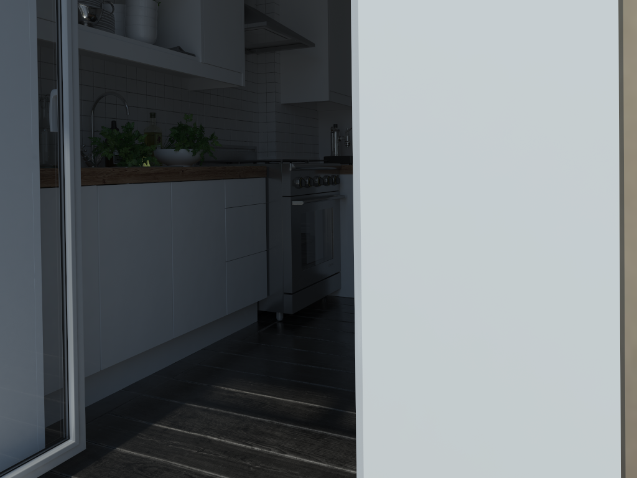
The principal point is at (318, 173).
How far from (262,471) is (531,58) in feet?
5.04

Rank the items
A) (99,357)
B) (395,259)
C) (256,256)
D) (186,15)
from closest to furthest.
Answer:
(395,259) → (99,357) → (186,15) → (256,256)

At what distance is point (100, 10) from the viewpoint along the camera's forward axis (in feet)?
7.11

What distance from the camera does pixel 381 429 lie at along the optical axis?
0.45m

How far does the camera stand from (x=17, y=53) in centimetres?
1094

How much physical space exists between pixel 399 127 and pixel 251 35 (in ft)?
10.2

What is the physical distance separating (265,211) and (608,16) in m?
2.75

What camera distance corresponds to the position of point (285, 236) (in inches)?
119

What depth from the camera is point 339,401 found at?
2.04 m

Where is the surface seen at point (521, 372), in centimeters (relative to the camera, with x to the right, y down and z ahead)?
(15, 14, 40)

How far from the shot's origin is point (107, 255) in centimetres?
202

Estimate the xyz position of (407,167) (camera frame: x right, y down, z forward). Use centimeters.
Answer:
(7, -1, 43)

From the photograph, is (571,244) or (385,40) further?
(385,40)

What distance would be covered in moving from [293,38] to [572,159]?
10.2 feet

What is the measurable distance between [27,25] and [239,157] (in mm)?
9385

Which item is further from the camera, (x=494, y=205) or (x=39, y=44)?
(x=39, y=44)

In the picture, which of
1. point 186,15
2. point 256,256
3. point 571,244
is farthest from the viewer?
point 256,256

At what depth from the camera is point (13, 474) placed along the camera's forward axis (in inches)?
55.2

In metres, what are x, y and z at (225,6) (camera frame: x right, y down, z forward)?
(-0.50, -0.90, 2.94)

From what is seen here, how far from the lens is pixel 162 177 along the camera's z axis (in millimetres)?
2284

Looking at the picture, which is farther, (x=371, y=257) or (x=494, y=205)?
(x=371, y=257)

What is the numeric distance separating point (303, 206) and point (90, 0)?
153 centimetres

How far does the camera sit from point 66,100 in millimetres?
1557
